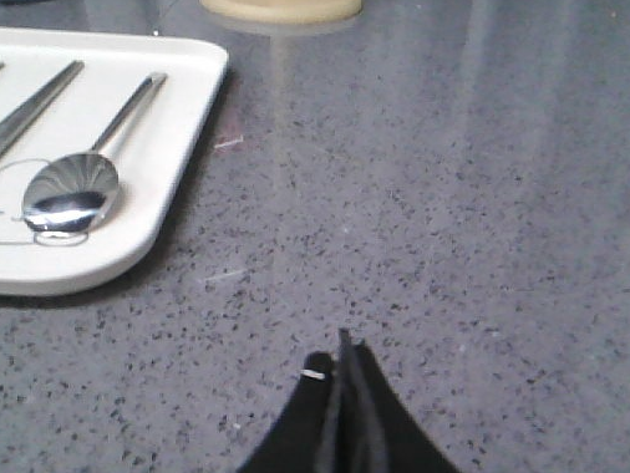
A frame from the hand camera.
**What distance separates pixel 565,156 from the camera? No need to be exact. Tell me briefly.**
The distance from the camera to pixel 565,156 is 33 cm.

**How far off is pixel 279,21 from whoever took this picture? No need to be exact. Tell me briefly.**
Measured from the camera, pixel 279,21 is 52 cm away.

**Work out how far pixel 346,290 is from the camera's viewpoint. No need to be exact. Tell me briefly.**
The estimated depth of pixel 346,290 from the camera is 23 cm.

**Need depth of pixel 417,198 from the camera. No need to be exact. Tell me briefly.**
Relative to the camera, pixel 417,198 sits at a depth of 28 cm.

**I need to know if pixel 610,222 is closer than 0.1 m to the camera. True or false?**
False.

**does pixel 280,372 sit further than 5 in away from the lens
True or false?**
True.

